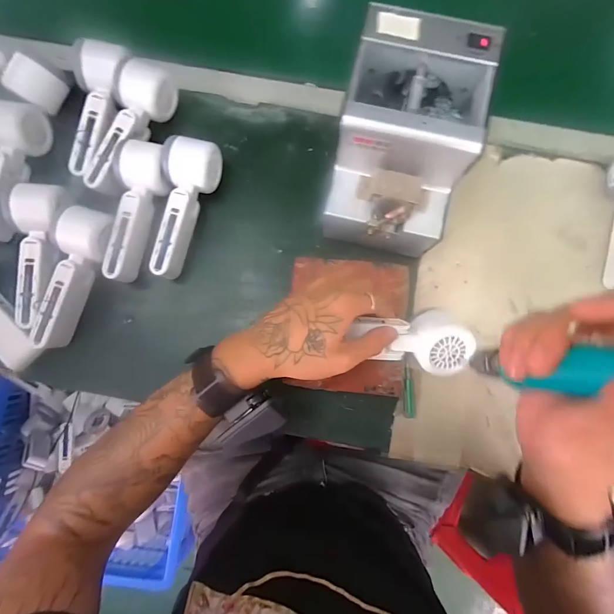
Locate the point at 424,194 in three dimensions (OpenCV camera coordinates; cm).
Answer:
(12.2, -11.7, 35.3)

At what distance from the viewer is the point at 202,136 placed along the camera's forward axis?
0.432 metres

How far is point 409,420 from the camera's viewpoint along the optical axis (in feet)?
1.284

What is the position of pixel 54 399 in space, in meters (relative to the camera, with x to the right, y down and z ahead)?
(-0.564, 0.206, 0.762)

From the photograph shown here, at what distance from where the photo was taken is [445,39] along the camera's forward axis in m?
0.298

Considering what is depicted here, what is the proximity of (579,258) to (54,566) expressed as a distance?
0.602 metres

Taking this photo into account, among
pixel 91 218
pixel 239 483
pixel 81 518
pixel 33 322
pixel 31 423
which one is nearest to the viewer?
pixel 81 518

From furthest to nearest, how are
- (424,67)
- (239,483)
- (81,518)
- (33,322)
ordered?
1. (239,483)
2. (33,322)
3. (424,67)
4. (81,518)

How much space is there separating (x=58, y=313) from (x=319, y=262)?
0.966ft

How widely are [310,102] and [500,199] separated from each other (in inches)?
10.81

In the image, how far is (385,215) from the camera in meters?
0.351

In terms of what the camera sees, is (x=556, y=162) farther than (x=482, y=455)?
Yes

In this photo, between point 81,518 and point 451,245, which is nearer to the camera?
point 81,518

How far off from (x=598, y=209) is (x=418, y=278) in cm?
24.1

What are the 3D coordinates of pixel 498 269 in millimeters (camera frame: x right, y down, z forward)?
(237, -47, 424)

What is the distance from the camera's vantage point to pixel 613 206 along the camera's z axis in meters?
0.416

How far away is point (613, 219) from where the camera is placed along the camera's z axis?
413 millimetres

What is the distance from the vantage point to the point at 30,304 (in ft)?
1.233

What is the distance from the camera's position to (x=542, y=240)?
428 mm

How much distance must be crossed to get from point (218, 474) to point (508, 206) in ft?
1.802

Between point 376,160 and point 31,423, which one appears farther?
point 31,423

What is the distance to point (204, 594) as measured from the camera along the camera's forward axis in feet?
0.907

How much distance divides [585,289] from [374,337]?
0.967ft
